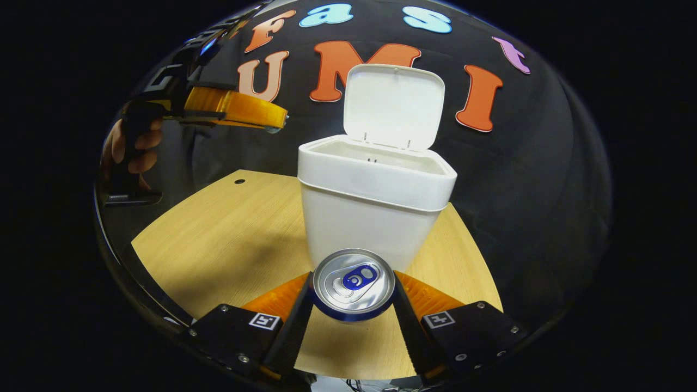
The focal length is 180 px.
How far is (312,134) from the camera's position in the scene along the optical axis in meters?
0.506

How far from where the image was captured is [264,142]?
1.823ft

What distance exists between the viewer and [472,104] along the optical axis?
326 millimetres

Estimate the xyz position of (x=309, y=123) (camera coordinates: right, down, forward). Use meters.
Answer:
(-0.124, -0.270, 0.479)

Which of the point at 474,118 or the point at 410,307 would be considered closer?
the point at 410,307

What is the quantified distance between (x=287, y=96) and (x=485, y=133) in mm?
621

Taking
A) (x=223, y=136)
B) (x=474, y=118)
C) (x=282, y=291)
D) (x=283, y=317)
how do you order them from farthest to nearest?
(x=223, y=136)
(x=474, y=118)
(x=282, y=291)
(x=283, y=317)

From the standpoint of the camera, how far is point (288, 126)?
49.9cm

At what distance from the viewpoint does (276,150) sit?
1.869ft

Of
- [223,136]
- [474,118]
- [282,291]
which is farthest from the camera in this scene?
[223,136]

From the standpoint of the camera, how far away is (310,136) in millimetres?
512

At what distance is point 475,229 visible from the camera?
1.868 ft

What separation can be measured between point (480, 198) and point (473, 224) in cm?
13.4

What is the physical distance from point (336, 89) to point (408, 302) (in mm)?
531

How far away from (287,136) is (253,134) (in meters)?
0.154

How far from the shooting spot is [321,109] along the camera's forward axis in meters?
0.445

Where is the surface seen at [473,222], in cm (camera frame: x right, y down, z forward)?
(48.6, 9.8, 55.6)

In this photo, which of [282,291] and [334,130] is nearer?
[282,291]

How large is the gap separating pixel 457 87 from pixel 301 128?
495 millimetres

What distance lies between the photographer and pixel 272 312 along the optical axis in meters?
0.077

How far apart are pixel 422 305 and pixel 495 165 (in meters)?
0.572

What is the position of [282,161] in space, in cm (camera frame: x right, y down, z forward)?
(-24.7, -16.3, 59.3)
